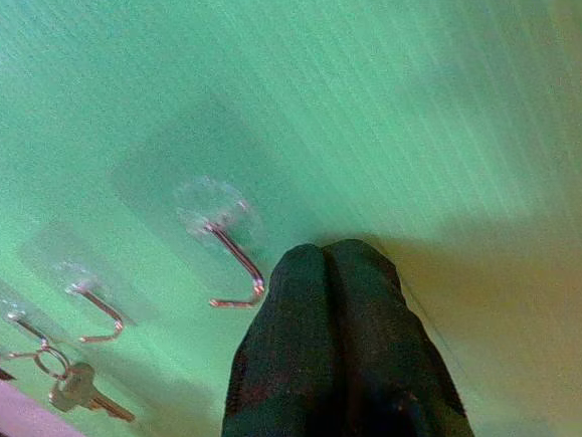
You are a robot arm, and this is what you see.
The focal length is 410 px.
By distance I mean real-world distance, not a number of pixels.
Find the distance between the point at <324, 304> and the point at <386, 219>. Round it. 3 centimeters
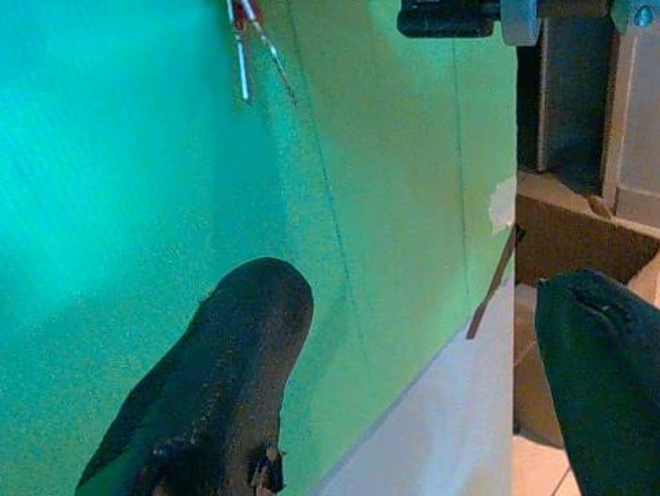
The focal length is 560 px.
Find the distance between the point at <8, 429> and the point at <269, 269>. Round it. 15 centimeters
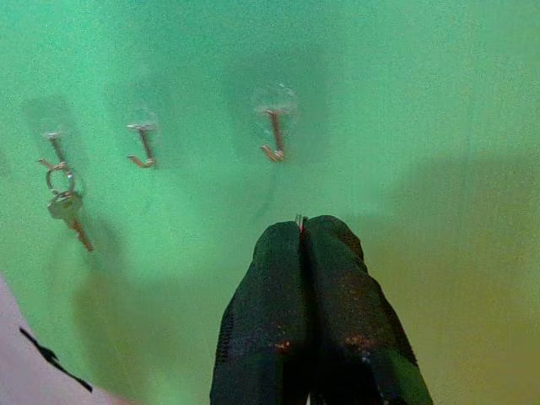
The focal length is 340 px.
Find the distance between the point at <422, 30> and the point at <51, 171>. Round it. 25 centimeters
